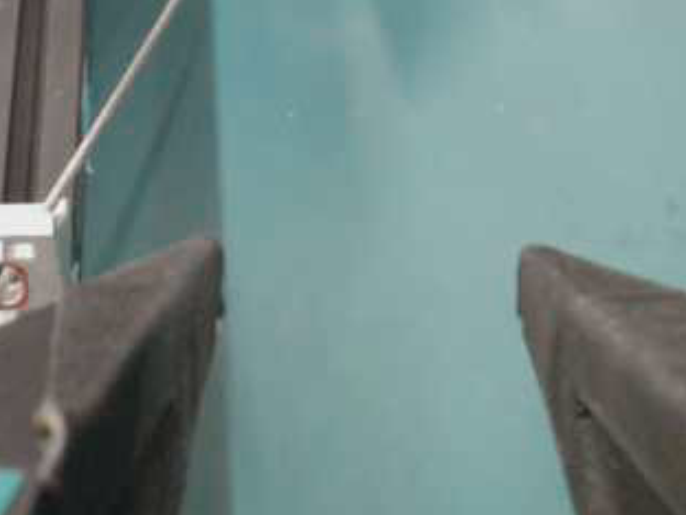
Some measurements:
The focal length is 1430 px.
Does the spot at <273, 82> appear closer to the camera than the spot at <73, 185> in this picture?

No

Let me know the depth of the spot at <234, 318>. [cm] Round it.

29 centimetres

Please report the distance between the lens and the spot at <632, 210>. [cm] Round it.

32 centimetres

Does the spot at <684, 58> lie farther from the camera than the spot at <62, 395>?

Yes

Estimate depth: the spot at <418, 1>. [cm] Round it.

35 centimetres

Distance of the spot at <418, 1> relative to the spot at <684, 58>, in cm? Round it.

7 centimetres

